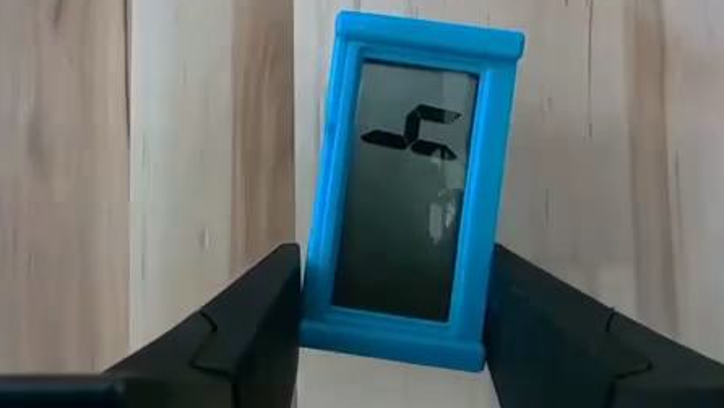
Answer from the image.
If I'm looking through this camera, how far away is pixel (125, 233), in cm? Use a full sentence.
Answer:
Measured from the camera, pixel (125, 233) is 13.6 cm away.
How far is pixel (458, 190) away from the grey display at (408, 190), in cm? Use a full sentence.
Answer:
Taking depth into account, pixel (458, 190) and the grey display at (408, 190) are 0.9 cm apart.
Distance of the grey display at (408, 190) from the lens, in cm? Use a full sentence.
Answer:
The range from the camera to the grey display at (408, 190) is 9.6 cm.
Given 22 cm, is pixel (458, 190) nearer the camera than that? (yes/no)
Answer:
yes
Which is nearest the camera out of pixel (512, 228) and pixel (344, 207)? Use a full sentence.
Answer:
Depth-wise, of pixel (512, 228) and pixel (344, 207), the nearer is pixel (344, 207).
